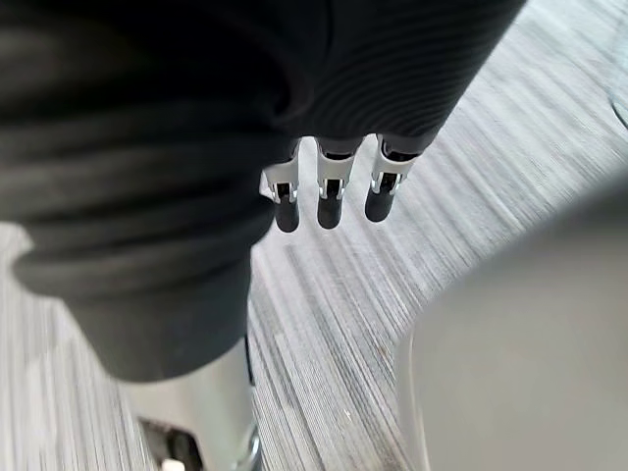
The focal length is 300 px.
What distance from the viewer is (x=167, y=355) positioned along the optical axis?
6.3 centimetres

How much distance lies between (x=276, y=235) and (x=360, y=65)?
0.609 m

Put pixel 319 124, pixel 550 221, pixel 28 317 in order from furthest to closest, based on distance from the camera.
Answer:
pixel 28 317
pixel 550 221
pixel 319 124

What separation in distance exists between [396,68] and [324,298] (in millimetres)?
548

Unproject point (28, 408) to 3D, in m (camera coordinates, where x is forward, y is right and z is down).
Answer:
(0.804, -0.771, 0.449)

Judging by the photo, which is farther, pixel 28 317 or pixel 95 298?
pixel 28 317

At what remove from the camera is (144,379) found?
0.213ft

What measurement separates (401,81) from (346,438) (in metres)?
0.583

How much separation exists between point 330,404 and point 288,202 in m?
0.501

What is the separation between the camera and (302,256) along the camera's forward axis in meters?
0.635

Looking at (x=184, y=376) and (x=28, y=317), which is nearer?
(x=184, y=376)

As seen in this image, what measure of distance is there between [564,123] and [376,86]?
67.1cm

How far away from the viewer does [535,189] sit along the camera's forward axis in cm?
51.8

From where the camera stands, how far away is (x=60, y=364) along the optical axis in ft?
2.625

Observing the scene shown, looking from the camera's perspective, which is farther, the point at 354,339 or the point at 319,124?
the point at 354,339

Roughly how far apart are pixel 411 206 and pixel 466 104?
9.58 inches

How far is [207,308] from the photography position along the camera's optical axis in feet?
0.206

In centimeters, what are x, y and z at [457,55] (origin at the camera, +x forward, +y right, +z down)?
(6.5, 3.3, -4.2)

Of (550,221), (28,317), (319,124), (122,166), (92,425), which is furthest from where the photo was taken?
(28,317)

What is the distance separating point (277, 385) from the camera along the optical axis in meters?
0.582

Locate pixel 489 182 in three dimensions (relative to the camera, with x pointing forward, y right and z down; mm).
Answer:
(547, 338, -121)

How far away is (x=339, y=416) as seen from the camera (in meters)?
0.530

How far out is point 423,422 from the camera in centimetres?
48.4
